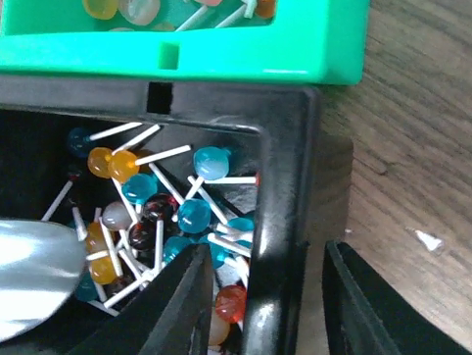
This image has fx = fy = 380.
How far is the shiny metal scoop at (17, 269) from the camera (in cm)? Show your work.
Actual span ~ 4.7 cm
Edge pixels: (17, 220), (17, 333)
Span in the image = 333 - 220 = 113 px
Depth = focal length * actual span / span in the image = 380 * 4.7 / 113 = 15.8 cm
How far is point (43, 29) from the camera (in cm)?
18.1
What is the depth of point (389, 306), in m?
0.063
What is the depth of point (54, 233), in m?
0.162
